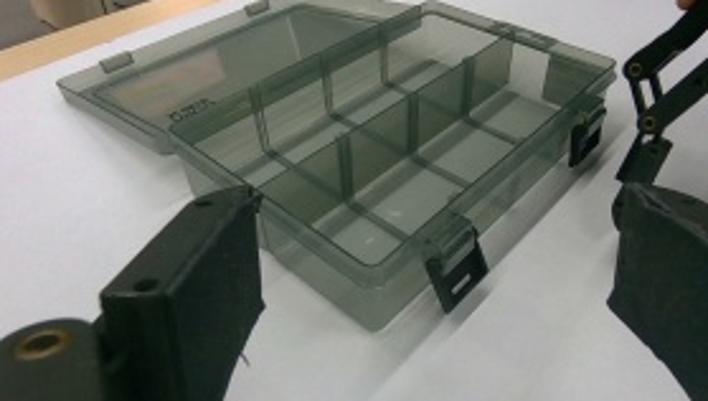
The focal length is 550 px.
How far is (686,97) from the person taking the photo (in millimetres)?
201

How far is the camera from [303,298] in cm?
23.4

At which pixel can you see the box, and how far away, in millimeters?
(366, 158), 269 millimeters

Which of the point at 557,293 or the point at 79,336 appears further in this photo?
the point at 557,293

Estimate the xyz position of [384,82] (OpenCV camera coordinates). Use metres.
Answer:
(0.020, -0.077, 0.354)

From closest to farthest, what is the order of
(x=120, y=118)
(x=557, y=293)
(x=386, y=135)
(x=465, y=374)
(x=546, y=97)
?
(x=465, y=374) → (x=557, y=293) → (x=386, y=135) → (x=120, y=118) → (x=546, y=97)

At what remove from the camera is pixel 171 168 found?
0.303 meters

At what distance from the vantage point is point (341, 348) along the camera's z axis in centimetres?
21.5

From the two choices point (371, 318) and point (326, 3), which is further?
point (326, 3)

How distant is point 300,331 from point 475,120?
0.548 ft

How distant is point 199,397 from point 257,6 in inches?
16.25

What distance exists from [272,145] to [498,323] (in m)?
0.158

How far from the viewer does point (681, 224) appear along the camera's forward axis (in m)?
0.081

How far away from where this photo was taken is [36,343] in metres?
0.068

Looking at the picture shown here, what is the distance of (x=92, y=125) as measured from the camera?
0.335 meters

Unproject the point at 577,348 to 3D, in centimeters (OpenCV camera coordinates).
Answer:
(8.7, 5.7, 20.9)

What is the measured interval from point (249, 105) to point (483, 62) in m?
0.132

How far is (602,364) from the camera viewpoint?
0.667 ft
